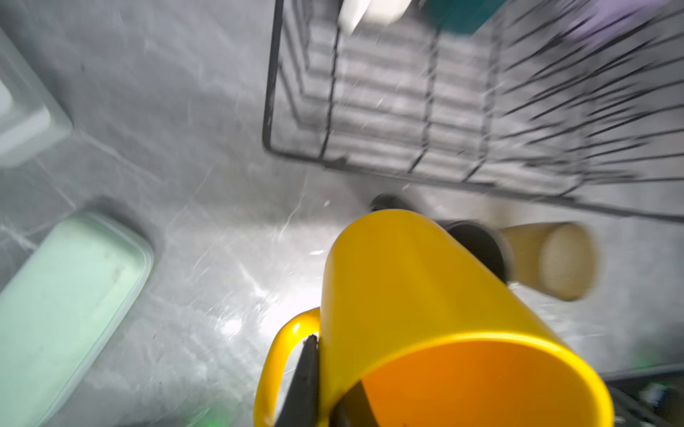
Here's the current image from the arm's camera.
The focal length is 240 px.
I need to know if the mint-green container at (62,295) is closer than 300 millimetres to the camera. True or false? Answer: True
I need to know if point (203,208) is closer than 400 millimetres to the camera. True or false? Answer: True
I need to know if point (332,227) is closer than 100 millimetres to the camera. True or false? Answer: False
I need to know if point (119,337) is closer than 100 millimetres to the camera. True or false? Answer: False
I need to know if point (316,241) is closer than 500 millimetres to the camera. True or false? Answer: True
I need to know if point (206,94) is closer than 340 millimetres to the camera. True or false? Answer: True
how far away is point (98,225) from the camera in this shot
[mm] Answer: 199 millimetres
